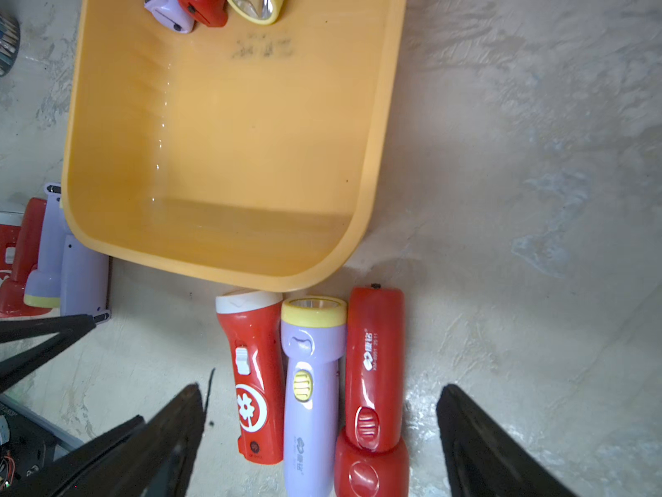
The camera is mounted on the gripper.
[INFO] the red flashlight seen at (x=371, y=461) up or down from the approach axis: down
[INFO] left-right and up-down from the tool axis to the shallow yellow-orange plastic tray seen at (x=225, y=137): left: 90 mm, up: 57 mm
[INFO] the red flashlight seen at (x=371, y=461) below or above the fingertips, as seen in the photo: below
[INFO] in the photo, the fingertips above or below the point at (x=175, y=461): above
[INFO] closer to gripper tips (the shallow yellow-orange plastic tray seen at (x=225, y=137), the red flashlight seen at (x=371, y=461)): the red flashlight
